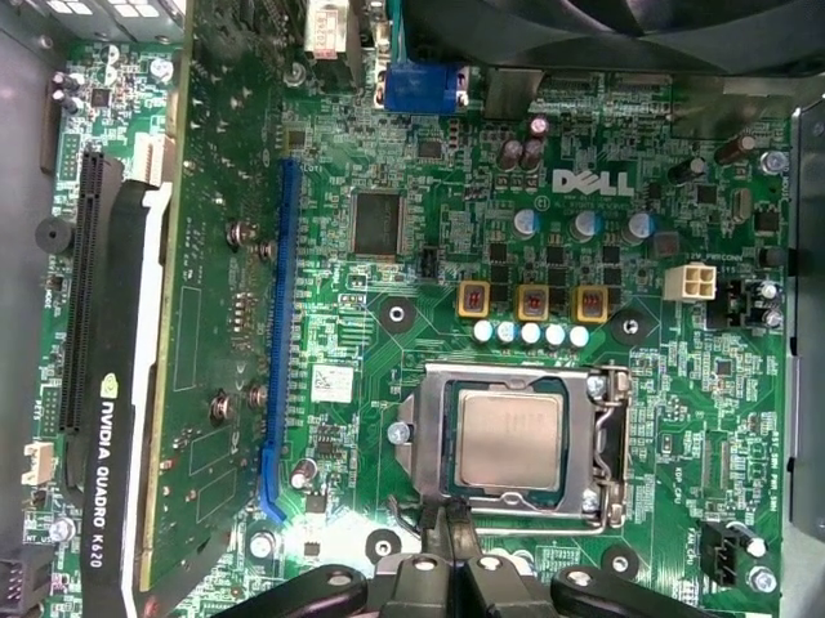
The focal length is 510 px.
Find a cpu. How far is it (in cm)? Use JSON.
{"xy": [509, 440], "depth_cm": 15.8}
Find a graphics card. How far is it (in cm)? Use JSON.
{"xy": [111, 385], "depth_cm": 9.6}
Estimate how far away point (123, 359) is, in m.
0.096
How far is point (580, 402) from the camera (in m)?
0.159
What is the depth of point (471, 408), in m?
0.159
